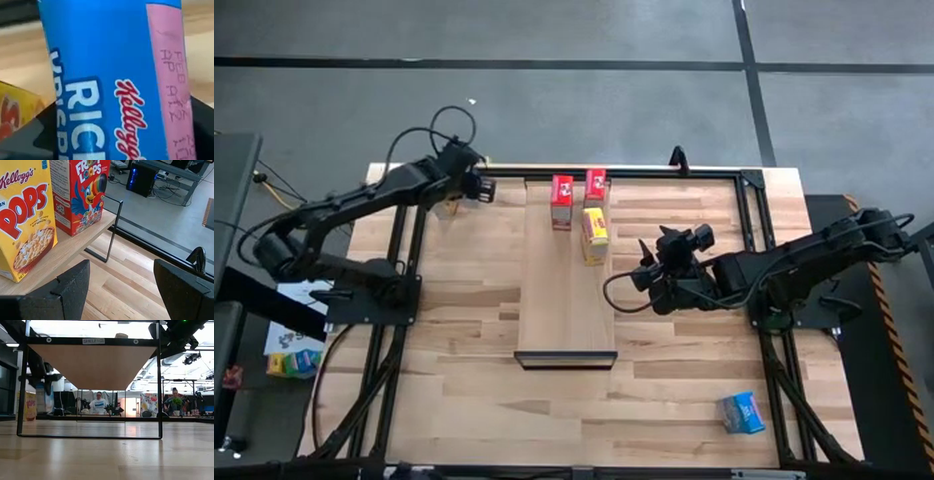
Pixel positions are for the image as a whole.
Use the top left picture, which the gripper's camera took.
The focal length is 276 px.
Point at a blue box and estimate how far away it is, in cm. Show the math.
Position in the image: (114, 80)
Opposite edges: (55, 90), (187, 80)
Span in the image = sqrt((187 - 55)^2 + (90 - 80)^2) = 132 px
True span ≈ 3.1 cm
Depth = focal length * true span / span in the image = 276 * 3.1 / 132 = 6.5 cm
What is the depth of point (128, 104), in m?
0.06
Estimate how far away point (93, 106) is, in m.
0.06
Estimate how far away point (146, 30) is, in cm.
6.2
